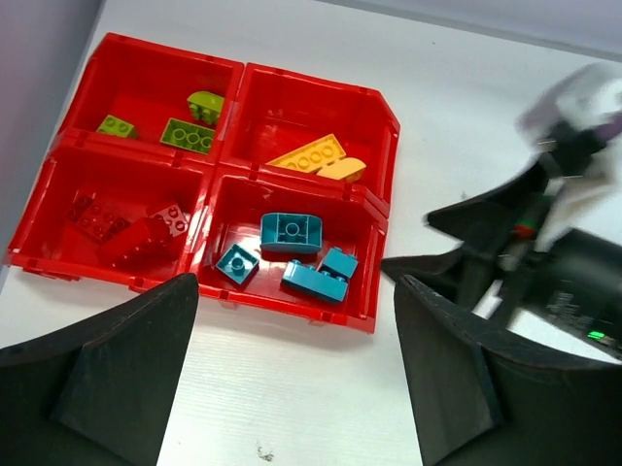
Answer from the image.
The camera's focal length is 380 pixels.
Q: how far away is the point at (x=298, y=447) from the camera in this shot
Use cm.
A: 36.0 centimetres
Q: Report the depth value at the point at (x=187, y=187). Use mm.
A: 367 millimetres
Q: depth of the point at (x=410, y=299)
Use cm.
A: 12.5 centimetres
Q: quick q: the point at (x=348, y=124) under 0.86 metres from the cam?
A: yes
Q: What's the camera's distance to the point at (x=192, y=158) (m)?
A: 0.346 metres
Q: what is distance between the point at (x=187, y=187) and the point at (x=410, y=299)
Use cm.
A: 29.3 centimetres
